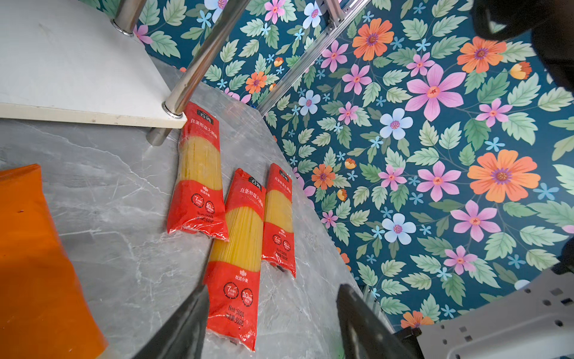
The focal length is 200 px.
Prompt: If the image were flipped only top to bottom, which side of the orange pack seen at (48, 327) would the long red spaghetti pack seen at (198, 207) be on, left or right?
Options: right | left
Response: right

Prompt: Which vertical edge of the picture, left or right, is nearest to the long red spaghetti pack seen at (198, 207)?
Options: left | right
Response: left

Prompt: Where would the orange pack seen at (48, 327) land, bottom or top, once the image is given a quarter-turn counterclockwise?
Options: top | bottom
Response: bottom

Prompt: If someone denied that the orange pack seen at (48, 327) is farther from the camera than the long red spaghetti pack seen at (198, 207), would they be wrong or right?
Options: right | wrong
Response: right

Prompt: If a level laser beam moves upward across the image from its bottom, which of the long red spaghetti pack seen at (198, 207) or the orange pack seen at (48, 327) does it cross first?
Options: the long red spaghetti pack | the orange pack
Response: the orange pack

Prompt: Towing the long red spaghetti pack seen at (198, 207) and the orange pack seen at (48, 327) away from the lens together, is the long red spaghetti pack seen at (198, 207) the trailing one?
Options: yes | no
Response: no

